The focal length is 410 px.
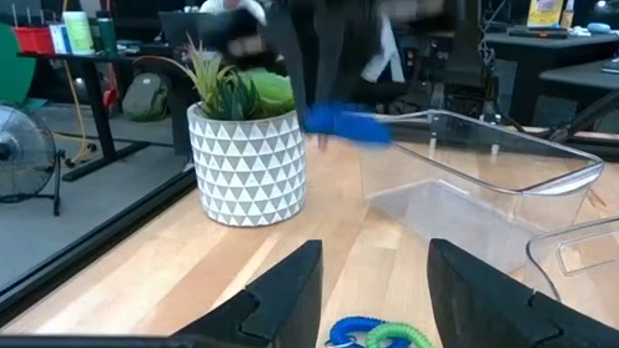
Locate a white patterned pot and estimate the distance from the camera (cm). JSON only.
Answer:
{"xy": [246, 147], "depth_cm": 43.0}

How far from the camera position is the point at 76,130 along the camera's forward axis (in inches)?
143.66

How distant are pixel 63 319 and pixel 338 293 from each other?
228 mm

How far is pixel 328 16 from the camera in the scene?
27.6 centimetres

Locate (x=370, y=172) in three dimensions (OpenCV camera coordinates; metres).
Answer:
(0.075, -0.001, 0.496)

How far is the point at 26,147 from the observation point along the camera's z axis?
2375 mm

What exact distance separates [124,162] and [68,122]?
1.222 metres

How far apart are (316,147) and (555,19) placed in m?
1.140

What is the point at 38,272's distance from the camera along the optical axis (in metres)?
0.372

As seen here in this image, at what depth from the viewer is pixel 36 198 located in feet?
8.372

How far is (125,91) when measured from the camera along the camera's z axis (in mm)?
4010

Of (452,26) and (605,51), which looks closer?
(452,26)

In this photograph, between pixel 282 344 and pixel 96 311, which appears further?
pixel 96 311

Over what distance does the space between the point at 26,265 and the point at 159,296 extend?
6.416ft

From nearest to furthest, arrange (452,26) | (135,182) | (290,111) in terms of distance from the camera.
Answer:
(452,26)
(290,111)
(135,182)

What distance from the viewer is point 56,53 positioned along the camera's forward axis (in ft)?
7.962

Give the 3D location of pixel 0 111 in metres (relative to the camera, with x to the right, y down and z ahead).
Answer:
(-1.680, -0.338, 2.330)

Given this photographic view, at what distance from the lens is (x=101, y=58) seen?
237.3 centimetres
